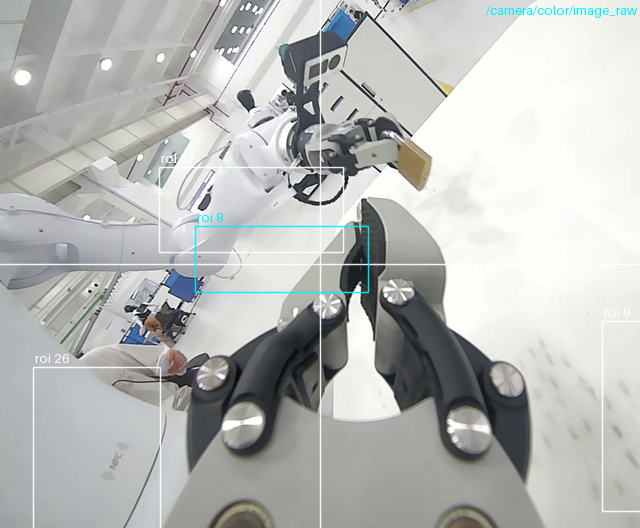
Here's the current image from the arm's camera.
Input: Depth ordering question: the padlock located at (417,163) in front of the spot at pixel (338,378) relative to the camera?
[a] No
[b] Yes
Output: b
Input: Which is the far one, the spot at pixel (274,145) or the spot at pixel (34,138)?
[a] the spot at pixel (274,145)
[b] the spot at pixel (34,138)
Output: b
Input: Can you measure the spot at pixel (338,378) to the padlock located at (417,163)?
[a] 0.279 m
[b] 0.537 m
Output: a
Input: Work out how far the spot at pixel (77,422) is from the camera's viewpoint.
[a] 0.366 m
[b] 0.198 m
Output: a
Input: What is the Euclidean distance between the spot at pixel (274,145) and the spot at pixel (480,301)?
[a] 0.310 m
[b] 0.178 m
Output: a
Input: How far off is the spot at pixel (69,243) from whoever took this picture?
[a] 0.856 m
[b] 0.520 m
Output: b
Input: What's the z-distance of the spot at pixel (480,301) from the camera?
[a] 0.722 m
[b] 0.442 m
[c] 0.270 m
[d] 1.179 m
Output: c
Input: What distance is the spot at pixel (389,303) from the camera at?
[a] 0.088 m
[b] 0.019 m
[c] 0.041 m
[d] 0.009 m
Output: a
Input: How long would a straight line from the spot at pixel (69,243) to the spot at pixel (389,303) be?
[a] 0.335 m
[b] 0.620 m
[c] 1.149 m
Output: b
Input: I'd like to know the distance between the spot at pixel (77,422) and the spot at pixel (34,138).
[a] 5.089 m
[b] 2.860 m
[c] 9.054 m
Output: a
